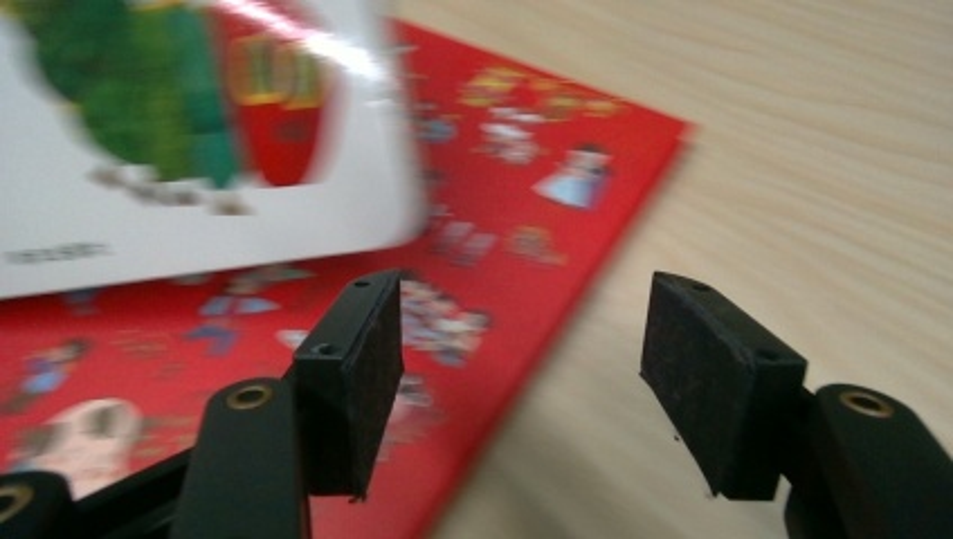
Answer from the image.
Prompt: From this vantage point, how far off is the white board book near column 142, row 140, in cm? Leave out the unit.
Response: 12.6

